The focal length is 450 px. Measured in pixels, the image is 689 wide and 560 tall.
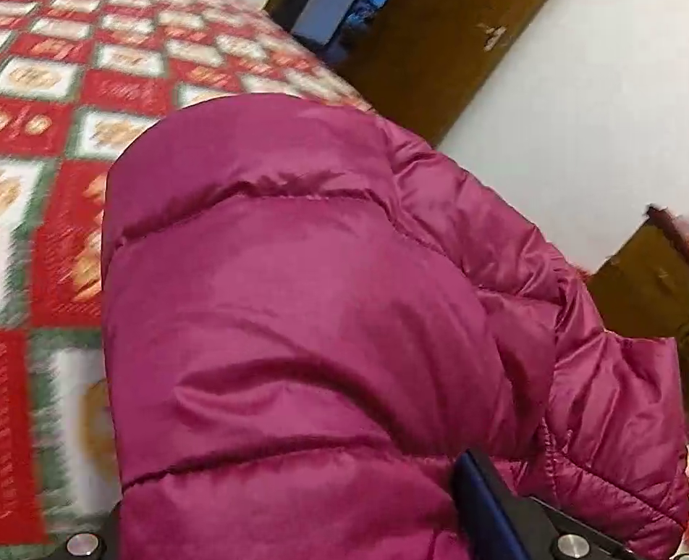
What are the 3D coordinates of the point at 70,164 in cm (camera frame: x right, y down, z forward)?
(-17.3, -8.0, 24.2)

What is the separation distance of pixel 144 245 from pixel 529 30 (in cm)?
244.1

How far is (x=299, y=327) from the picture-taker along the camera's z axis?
0.284 feet

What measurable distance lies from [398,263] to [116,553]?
0.289 feet

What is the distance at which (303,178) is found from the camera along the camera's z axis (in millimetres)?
116

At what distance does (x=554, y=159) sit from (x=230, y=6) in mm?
1530

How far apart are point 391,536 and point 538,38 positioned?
241.8cm

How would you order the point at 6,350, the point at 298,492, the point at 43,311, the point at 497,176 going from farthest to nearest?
1. the point at 497,176
2. the point at 43,311
3. the point at 6,350
4. the point at 298,492

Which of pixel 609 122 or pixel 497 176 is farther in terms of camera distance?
pixel 497 176

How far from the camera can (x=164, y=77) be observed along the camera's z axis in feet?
1.394

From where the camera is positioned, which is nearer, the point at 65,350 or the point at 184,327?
the point at 184,327

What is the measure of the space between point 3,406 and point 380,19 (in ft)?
9.870

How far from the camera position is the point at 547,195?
1.862 meters

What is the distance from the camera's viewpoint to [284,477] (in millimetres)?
69

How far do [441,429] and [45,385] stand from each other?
14.2 centimetres

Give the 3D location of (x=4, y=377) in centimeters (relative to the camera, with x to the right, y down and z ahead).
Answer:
(-12.8, 3.3, 12.9)

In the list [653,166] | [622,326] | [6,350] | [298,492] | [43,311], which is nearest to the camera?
[298,492]

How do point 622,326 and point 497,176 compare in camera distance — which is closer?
point 622,326

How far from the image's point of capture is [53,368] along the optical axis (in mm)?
145

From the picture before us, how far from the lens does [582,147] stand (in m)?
1.717

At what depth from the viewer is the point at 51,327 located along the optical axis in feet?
0.516

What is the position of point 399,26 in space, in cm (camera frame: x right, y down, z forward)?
(34.9, -157.2, 242.5)

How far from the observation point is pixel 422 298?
0.103 m
